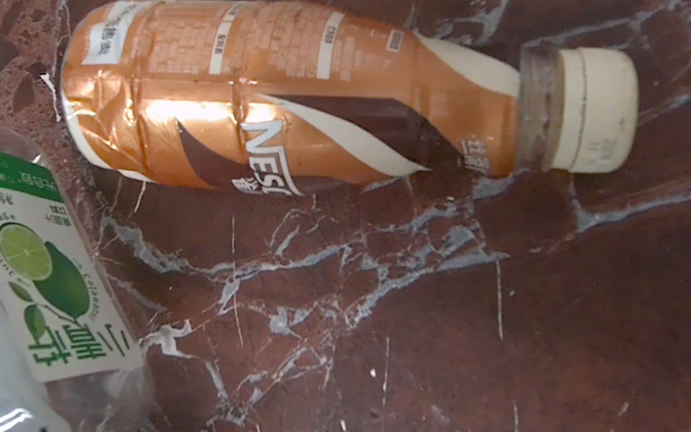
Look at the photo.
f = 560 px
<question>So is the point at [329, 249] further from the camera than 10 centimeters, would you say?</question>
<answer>yes</answer>
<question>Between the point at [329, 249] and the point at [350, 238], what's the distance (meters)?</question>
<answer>The direct distance between the point at [329, 249] and the point at [350, 238] works out to 0.008 meters.</answer>
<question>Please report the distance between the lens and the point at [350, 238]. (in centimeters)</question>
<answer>The z-distance from the camera to the point at [350, 238] is 19.7 centimeters.</answer>
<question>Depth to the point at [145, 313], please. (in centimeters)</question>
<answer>The point at [145, 313] lies at roughly 21.9 centimeters from the camera.</answer>
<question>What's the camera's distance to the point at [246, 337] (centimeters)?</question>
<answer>The distance from the camera to the point at [246, 337] is 20.5 centimeters.</answer>
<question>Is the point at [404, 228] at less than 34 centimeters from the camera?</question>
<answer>yes</answer>
